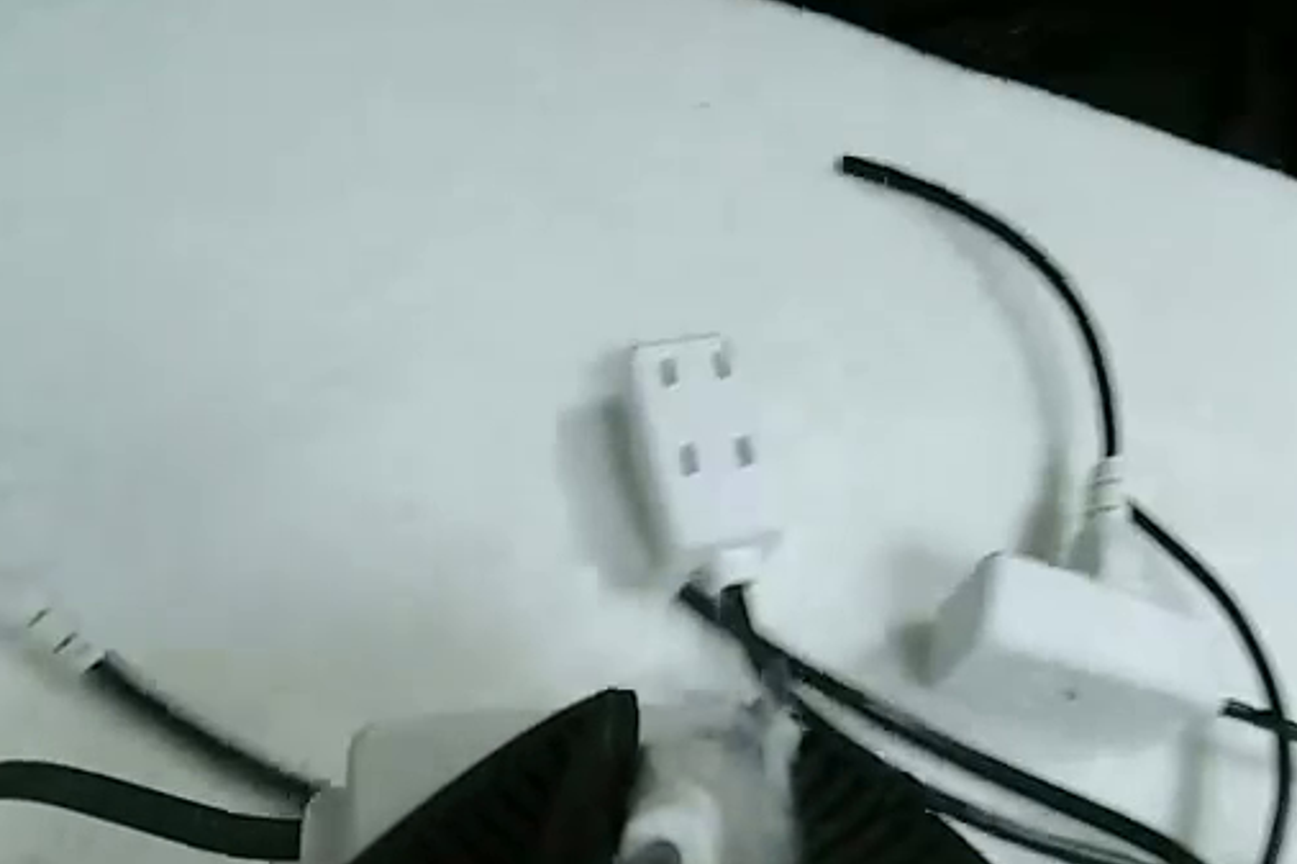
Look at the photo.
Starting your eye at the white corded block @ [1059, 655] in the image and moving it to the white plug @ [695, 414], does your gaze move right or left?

left

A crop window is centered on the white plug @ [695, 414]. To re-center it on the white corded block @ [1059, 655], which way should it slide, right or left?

right

